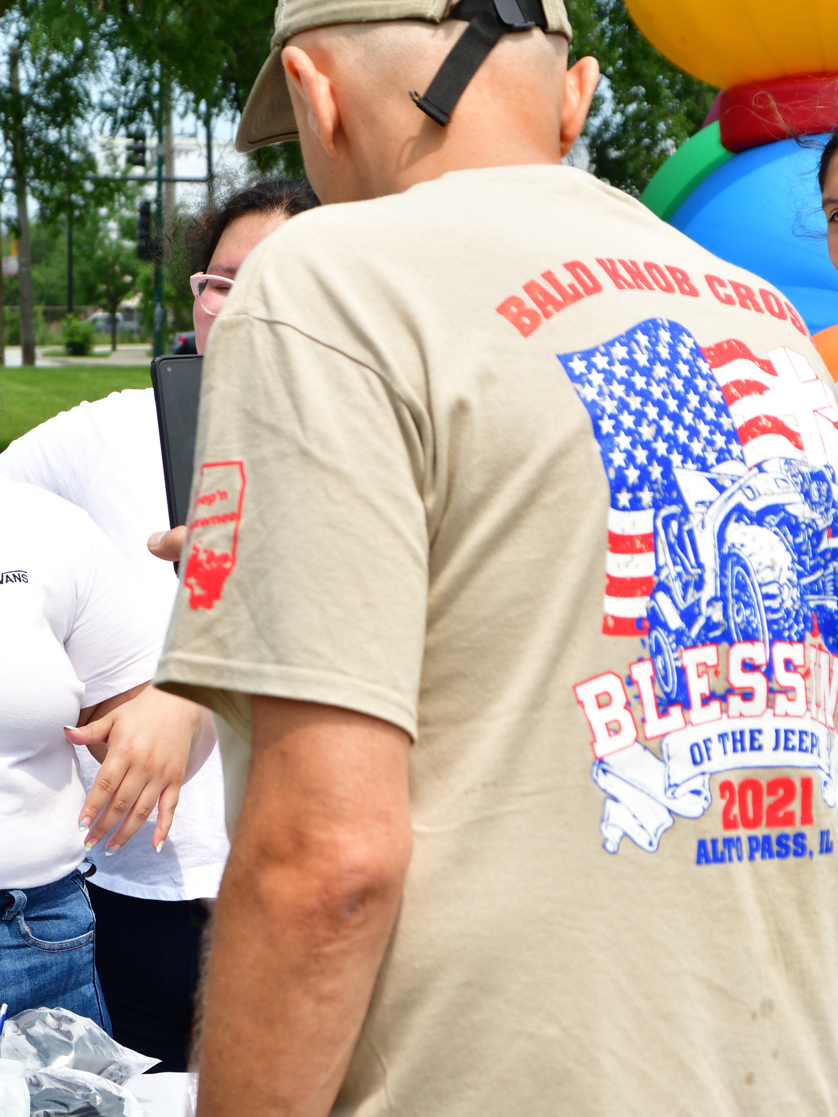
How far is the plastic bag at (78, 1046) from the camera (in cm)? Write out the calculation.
Opposite edges: (3, 1034), (159, 1061)
Physical size ~ 21.4 cm
Size in pixels = sqrt((159 - 3)**2 + (1061 - 1034)**2) = 158 px
Focal length ~ 1590 px
Distance from the camera = focal length * physical size / size in pixels = 1590 * 21.4 / 158 = 215.4 cm
